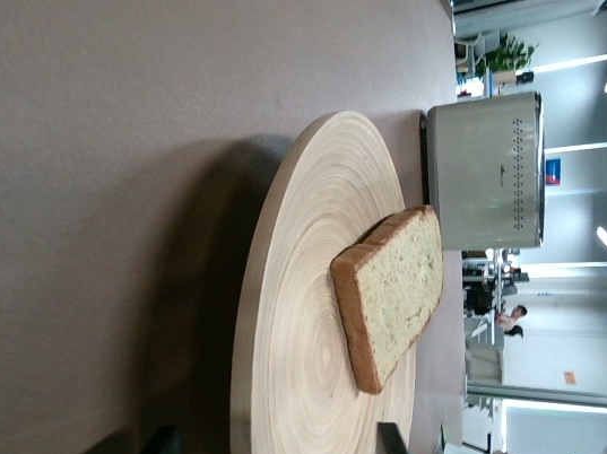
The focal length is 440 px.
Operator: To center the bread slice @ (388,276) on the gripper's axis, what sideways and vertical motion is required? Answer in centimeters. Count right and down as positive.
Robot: 6.9, -4.8
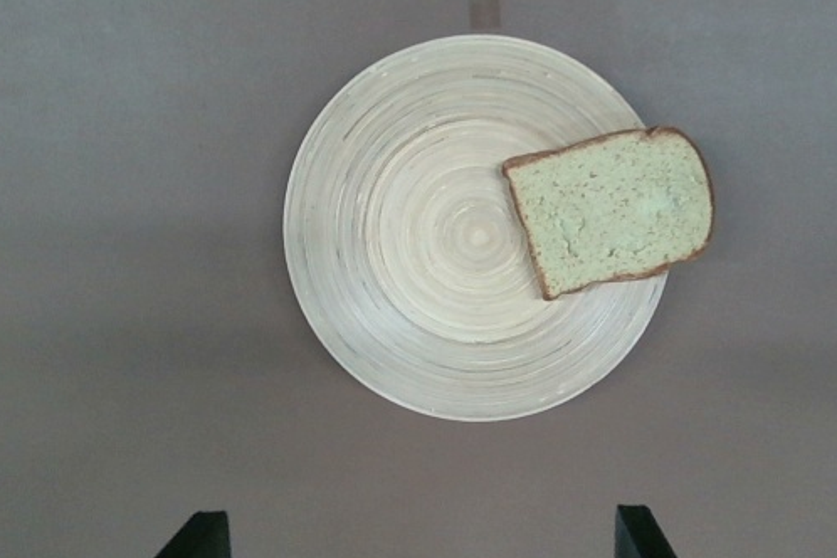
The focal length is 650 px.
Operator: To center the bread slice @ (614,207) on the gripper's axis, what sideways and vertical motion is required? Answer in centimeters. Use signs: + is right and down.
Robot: 11.9, -8.4
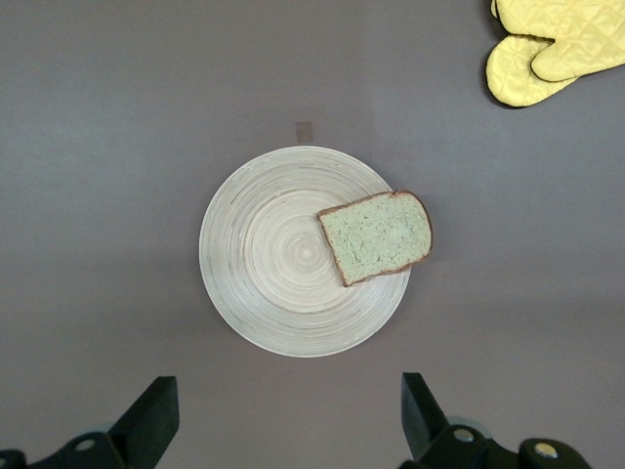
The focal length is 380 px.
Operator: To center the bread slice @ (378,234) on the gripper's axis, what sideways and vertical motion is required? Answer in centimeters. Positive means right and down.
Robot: 9.5, -3.8
